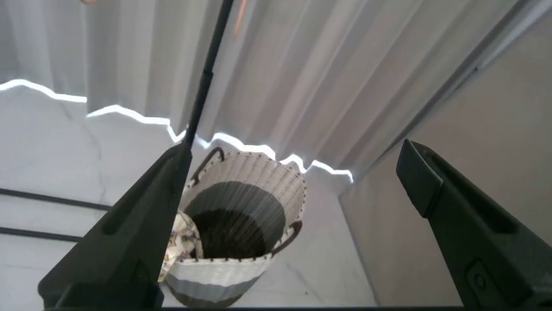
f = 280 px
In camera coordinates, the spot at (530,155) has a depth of 92.0 cm.
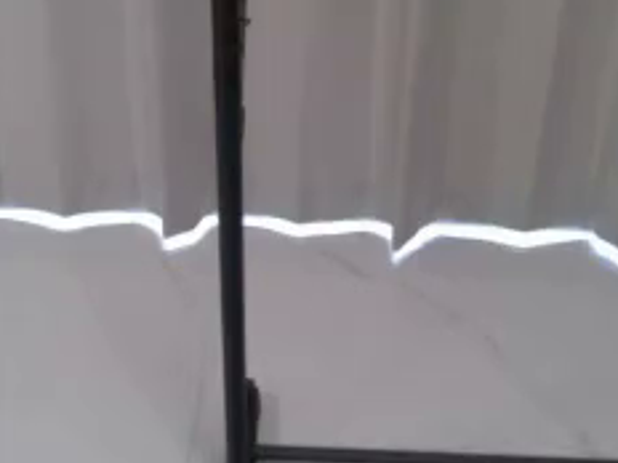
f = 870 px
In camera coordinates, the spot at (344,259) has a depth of 154.8 cm.
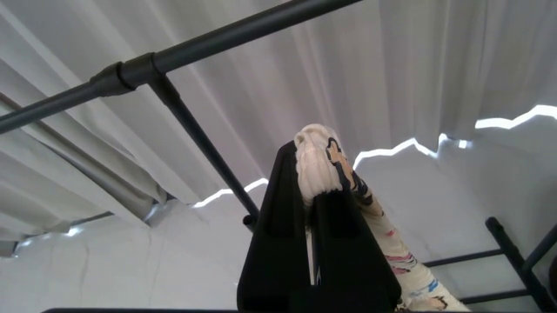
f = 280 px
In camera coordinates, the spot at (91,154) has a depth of 134.9 cm.
